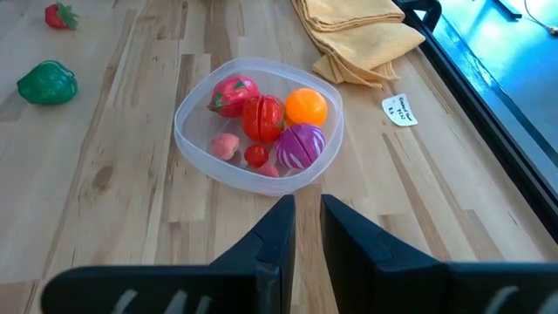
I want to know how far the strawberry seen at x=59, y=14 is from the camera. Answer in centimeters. Roughly 44.4 cm from the viewpoint.
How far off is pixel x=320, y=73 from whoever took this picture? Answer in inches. About 17.1 in.
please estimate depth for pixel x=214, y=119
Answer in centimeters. 36.8 cm.
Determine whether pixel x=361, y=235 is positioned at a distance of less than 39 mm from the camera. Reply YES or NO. NO.
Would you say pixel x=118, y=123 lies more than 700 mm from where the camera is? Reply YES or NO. NO.
